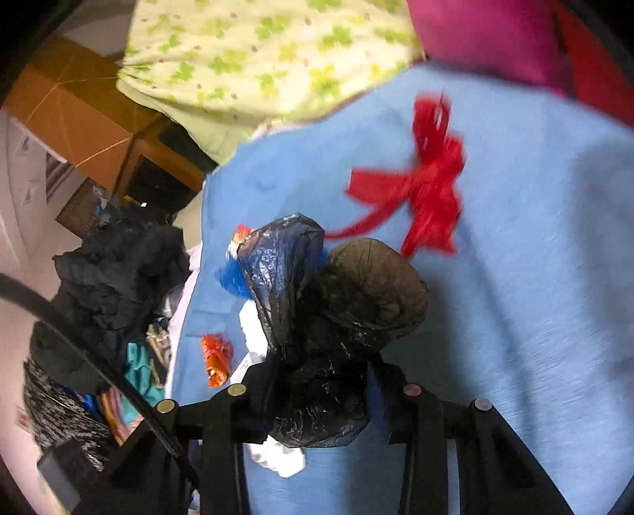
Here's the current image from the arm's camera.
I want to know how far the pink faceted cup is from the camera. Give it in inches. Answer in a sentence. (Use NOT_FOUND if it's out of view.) NOT_FOUND
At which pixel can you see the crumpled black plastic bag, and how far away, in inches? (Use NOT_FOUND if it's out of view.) x=341, y=316, 3.9 in
